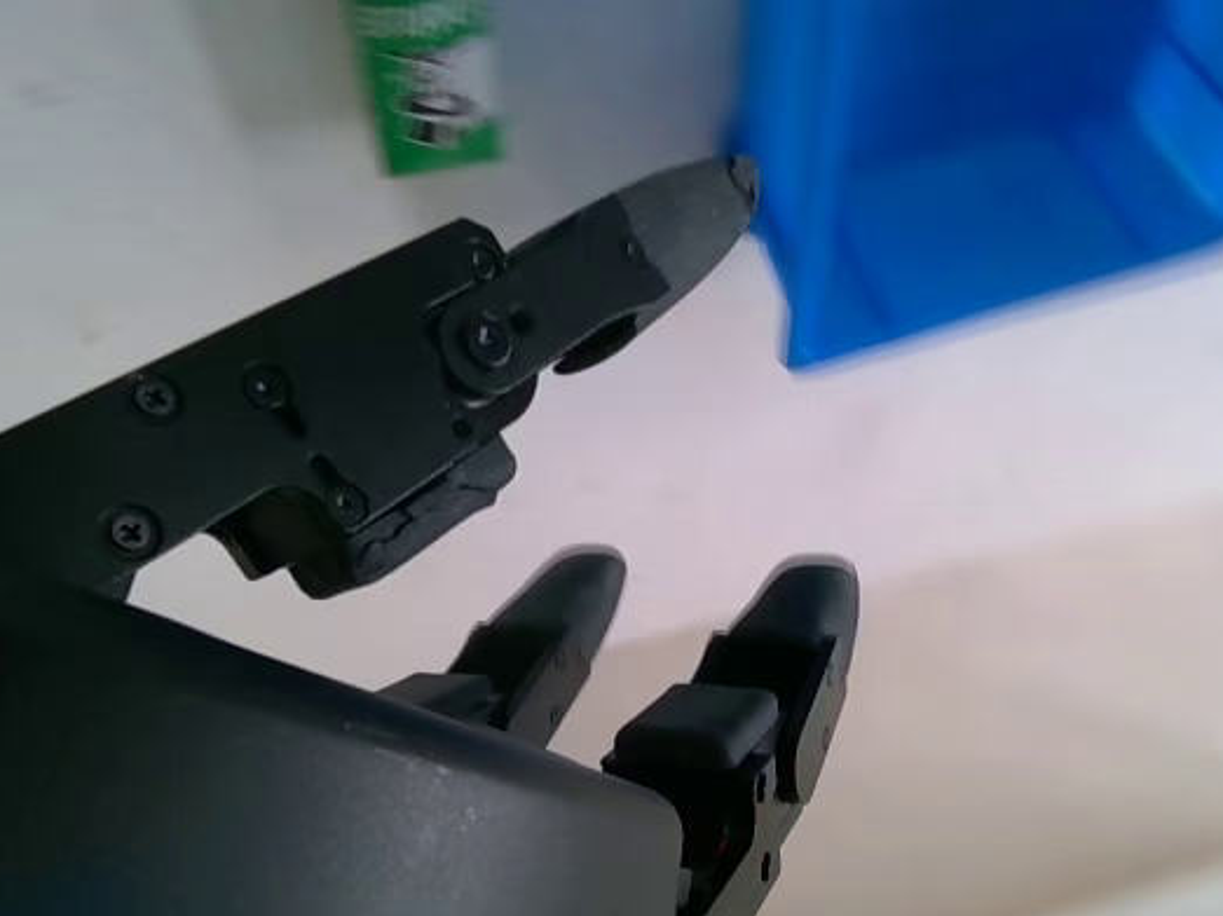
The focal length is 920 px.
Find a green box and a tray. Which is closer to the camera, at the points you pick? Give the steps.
Green box: at (427, 69), depth ≈ 22.7 cm
Tray: at (1020, 165), depth ≈ 32.4 cm
Compare the depths: 22.7 < 32.4
Closer: green box
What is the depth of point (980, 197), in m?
0.318
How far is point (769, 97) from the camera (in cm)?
25.4
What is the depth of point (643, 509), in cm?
49.3
